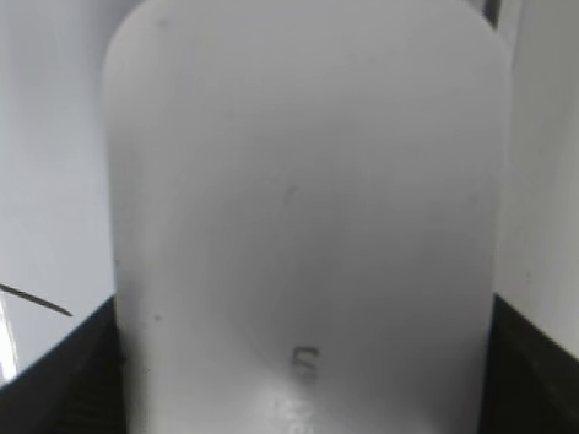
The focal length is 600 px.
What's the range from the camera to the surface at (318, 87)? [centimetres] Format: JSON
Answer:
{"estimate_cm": 8.6}
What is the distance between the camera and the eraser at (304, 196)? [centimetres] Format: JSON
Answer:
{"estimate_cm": 9.1}
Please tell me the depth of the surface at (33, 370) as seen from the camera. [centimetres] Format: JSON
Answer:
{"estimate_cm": 8.8}
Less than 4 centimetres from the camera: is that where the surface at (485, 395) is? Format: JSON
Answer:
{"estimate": false}
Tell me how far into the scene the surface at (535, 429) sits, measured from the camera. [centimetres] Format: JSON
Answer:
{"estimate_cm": 8.2}
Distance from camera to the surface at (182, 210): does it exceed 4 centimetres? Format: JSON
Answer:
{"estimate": true}
